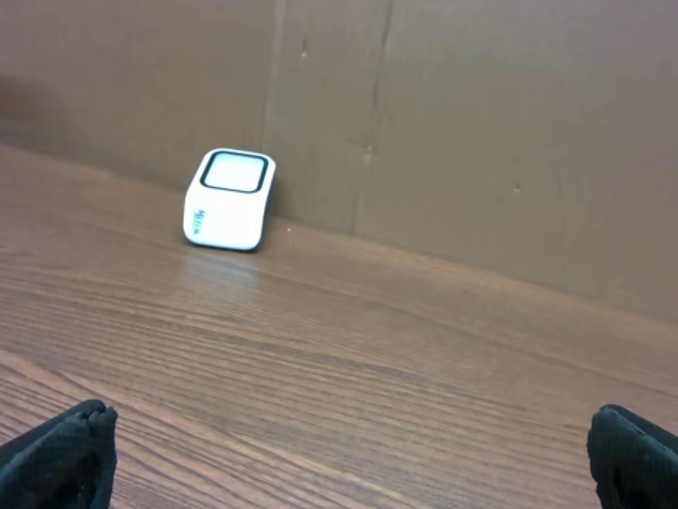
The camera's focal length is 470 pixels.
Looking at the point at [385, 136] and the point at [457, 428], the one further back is the point at [385, 136].
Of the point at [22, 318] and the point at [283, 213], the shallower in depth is the point at [22, 318].
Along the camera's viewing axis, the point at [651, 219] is 0.535 m out.
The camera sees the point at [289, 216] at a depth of 0.687 m.
